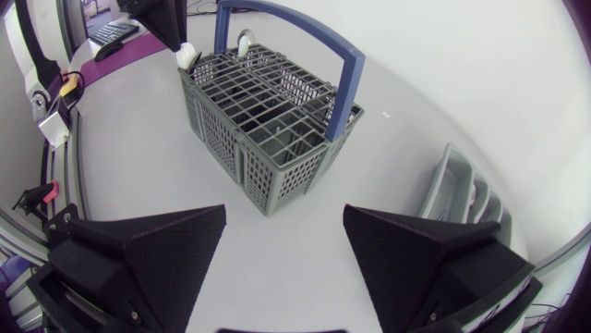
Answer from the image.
**Question:** Is the surface at (x=335, y=227) nearer the camera than the surface at (x=309, y=156) is?
[A] Yes
[B] No
**Answer:** [B] No

**Question:** Is the surface at (x=449, y=43) nearer the camera than the surface at (x=263, y=172) is?
[A] Yes
[B] No
**Answer:** [B] No

**Question:** Is the surface at (x=243, y=61) nearer the camera than the surface at (x=227, y=114) is?
[A] Yes
[B] No
**Answer:** [B] No

**Question:** what is distance between the surface at (x=263, y=172) and the surface at (x=227, y=114)
[A] 13.4 cm
[B] 24.4 cm
[C] 44.4 cm
[D] 7.4 cm
**Answer:** [D] 7.4 cm

**Question:** Tell me if the surface at (x=138, y=214) is beyond 10 cm from the camera.
[A] Yes
[B] No
**Answer:** [A] Yes

**Question:** how far apart the surface at (x=449, y=43) and the surface at (x=138, y=214)
[A] 139.7 cm
[B] 84.5 cm
**Answer:** [B] 84.5 cm

